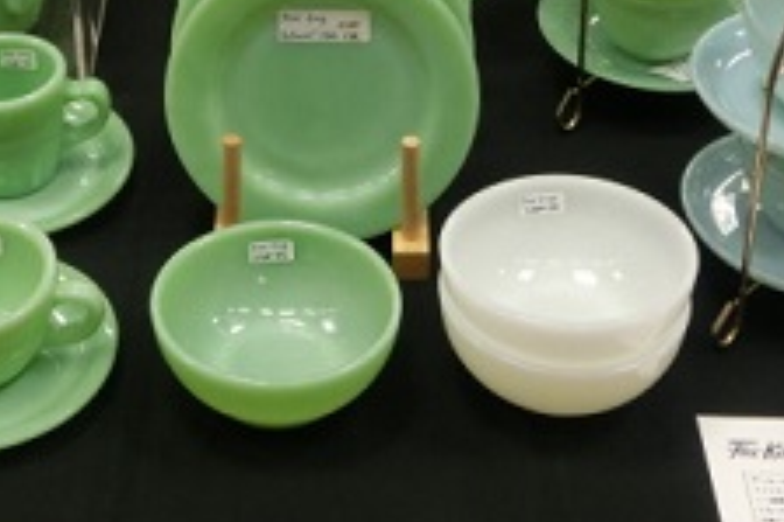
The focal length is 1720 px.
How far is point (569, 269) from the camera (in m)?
0.851
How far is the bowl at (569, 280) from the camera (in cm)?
88.0
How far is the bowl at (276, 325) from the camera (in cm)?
88.8
